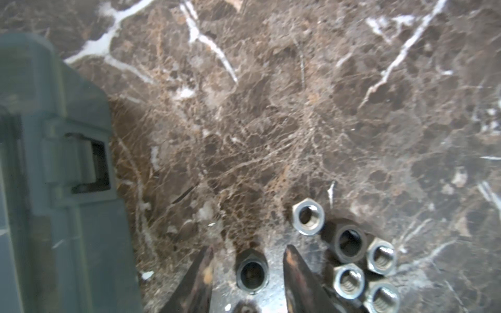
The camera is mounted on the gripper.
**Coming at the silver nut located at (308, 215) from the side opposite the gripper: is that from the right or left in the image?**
right

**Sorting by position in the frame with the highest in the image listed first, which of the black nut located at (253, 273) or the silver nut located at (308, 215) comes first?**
the silver nut

